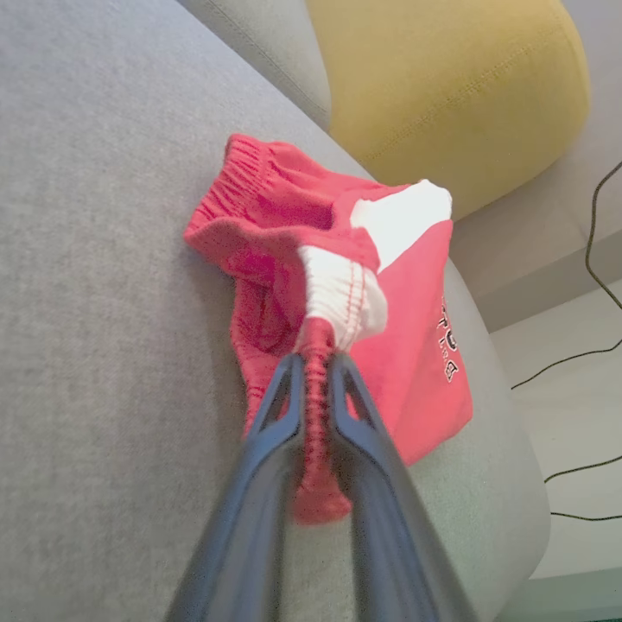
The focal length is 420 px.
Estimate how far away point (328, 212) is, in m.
0.196
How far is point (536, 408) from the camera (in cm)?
88.1
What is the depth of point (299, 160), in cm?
20.8
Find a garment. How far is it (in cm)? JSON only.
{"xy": [339, 262], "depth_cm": 10.9}
